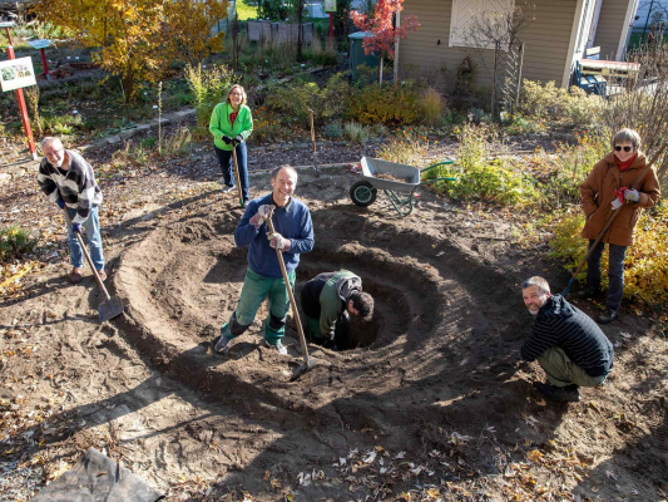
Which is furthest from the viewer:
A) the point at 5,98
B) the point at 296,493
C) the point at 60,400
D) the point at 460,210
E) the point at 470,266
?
the point at 5,98

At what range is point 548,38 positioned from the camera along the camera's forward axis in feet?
42.7

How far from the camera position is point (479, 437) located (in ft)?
13.5

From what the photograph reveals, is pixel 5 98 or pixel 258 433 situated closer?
pixel 258 433

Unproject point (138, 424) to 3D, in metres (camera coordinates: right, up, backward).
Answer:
(-1.63, -1.44, -4.37)

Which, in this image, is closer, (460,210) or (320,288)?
(320,288)

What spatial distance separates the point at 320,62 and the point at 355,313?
44.8 ft

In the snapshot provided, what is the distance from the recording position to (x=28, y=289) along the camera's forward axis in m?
6.03

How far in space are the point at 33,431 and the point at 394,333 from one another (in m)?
3.74

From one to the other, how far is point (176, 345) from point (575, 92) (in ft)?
36.4

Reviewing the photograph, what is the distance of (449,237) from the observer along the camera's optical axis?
7.02m

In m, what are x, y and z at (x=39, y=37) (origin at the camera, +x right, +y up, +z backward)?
(-8.88, 6.45, -15.90)

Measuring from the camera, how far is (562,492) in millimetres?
3715

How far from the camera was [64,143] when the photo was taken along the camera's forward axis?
1023cm

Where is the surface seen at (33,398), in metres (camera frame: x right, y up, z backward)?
(-2.62, -1.28, -4.59)

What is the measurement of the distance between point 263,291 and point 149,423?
1447mm

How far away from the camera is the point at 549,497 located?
3.68m

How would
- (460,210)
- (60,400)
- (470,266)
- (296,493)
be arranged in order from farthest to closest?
1. (460,210)
2. (470,266)
3. (60,400)
4. (296,493)

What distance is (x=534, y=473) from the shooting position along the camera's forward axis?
3843mm

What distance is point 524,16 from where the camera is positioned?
11.9m

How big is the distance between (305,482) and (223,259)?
13.1ft

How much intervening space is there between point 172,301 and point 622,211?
16.2 ft

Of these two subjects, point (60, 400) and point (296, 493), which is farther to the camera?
point (60, 400)
